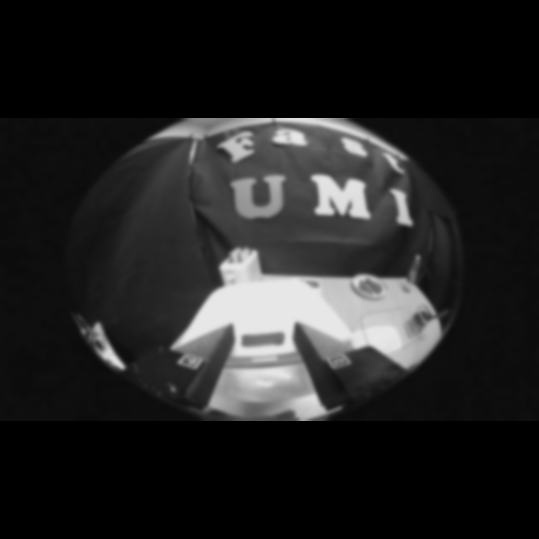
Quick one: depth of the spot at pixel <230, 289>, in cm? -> approximately 32.4 cm
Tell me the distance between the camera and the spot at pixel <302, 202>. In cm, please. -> approximately 58.5 cm
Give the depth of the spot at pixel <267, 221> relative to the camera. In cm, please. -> approximately 65.4 cm
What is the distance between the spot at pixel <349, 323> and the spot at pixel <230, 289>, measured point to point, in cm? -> approximately 38.2 cm
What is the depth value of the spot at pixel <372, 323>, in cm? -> approximately 30.5 cm
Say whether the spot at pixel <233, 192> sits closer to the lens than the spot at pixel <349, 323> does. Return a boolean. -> false
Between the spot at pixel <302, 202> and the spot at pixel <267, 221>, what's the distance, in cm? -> approximately 21.8 cm
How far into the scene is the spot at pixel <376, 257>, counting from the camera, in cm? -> approximately 60.5 cm
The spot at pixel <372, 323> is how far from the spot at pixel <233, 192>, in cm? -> approximately 92.3 cm
